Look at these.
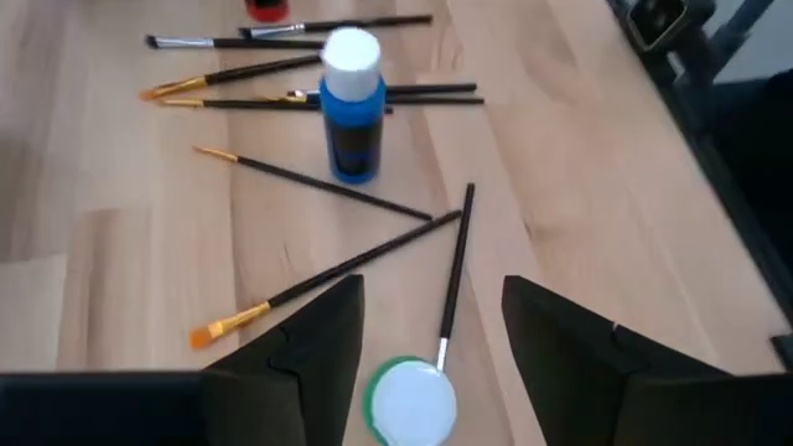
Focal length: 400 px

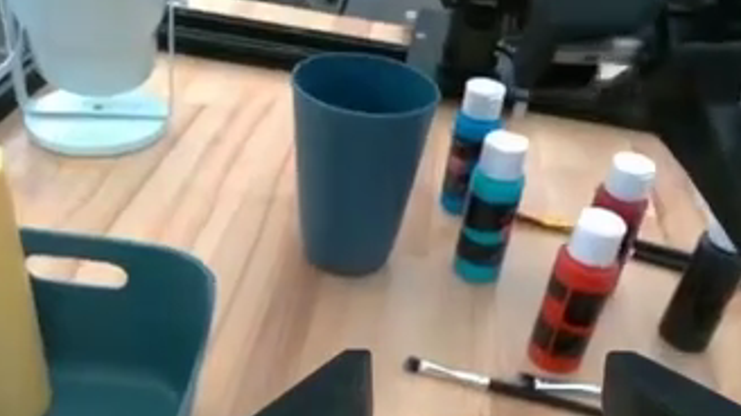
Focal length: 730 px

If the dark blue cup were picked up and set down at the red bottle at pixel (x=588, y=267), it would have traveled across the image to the right.
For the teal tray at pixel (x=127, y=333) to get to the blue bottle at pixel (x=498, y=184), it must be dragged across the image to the right.
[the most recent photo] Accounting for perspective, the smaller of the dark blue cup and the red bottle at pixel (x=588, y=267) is the red bottle.
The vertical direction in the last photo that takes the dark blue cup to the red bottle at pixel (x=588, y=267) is down.
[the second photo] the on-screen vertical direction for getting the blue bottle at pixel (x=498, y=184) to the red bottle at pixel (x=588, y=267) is down
